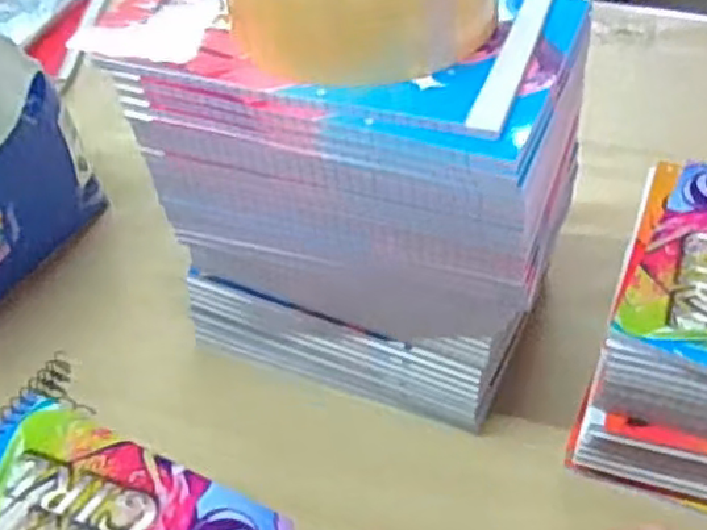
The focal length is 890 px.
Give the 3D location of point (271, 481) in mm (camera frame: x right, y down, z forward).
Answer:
(-46, 126, 525)

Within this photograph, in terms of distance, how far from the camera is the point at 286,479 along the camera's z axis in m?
0.528

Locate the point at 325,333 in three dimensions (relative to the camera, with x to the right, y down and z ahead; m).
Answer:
(-0.015, 0.041, 0.545)

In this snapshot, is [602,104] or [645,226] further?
[602,104]

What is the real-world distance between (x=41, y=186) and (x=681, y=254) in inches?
16.31

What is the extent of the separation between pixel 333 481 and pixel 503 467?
10.1 centimetres

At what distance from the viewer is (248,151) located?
1.394ft

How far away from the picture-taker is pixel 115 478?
40.6 cm

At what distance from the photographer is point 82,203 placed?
678 millimetres

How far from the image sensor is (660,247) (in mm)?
468

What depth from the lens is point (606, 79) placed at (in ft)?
2.689

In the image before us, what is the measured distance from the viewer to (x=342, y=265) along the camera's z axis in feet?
1.570

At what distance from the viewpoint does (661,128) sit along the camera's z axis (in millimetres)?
791

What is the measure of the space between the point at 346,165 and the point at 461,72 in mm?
68

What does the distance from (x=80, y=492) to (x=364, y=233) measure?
174 mm

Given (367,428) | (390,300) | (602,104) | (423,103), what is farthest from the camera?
(602,104)

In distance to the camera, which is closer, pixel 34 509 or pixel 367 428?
pixel 34 509

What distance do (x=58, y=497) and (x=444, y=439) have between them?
9.11 inches

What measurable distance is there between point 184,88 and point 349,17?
0.275ft

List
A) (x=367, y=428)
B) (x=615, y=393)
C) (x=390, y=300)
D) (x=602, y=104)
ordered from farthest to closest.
(x=602, y=104), (x=367, y=428), (x=390, y=300), (x=615, y=393)

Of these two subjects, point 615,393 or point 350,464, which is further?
point 350,464

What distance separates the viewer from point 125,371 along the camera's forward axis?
1.916 feet

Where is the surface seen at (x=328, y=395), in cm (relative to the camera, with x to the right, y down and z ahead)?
(-1.4, 8.2, 57.0)
